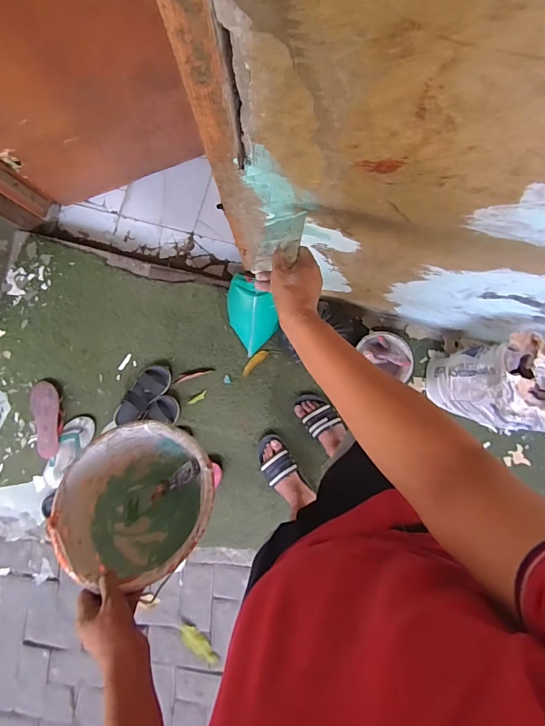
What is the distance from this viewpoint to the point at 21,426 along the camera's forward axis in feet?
4.68

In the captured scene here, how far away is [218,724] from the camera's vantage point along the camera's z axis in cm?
35.0

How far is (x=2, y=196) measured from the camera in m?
1.19

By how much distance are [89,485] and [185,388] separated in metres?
0.68

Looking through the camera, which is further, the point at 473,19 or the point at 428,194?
the point at 428,194

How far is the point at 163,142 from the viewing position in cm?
129.8

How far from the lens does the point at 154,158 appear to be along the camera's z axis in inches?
53.82

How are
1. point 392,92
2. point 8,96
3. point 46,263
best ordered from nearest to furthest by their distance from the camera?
point 392,92 < point 8,96 < point 46,263

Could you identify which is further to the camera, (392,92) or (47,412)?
(47,412)

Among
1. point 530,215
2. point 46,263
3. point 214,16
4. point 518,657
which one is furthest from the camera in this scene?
point 46,263

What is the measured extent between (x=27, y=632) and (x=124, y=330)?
1.15m

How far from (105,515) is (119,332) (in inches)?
29.13

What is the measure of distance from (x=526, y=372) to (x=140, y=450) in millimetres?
786

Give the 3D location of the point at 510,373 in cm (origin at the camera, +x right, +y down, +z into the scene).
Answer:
(48.4, 0.9, 87.6)

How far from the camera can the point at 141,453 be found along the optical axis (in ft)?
2.56

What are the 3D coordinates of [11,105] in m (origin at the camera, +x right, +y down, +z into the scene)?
(-0.677, -0.669, 0.914)

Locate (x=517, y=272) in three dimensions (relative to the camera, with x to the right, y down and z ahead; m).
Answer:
(0.412, -0.162, 0.696)

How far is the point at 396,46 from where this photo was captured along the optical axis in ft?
0.93

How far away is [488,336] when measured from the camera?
3.898 ft

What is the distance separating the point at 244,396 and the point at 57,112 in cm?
103.1

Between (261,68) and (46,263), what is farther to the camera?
(46,263)

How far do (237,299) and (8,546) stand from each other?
48.10 inches

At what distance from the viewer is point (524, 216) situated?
496 mm
